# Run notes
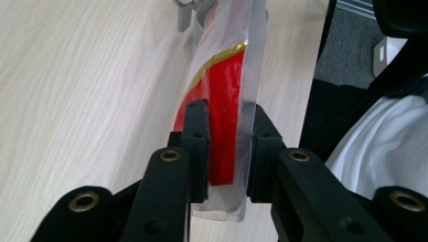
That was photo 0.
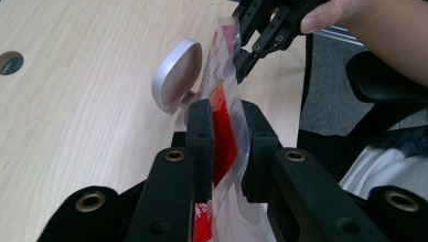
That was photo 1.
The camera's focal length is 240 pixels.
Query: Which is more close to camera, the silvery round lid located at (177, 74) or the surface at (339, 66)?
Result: silvery round lid located at (177, 74)
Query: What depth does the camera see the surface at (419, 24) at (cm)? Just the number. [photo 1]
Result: 30.9
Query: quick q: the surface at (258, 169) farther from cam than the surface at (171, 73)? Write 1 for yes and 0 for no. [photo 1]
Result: 0
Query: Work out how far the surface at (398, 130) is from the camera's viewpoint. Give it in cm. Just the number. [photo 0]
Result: 36.3
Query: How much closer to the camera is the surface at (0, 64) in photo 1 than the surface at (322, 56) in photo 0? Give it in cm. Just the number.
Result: 69.4
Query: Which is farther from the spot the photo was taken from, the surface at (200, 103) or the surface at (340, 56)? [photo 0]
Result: surface at (340, 56)
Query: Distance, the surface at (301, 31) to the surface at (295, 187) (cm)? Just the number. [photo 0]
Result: 38.3
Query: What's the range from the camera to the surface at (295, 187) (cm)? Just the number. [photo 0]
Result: 6.6
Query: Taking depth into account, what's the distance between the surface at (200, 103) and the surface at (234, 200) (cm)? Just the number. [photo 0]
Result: 4.5
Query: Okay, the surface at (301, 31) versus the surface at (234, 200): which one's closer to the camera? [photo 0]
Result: surface at (234, 200)
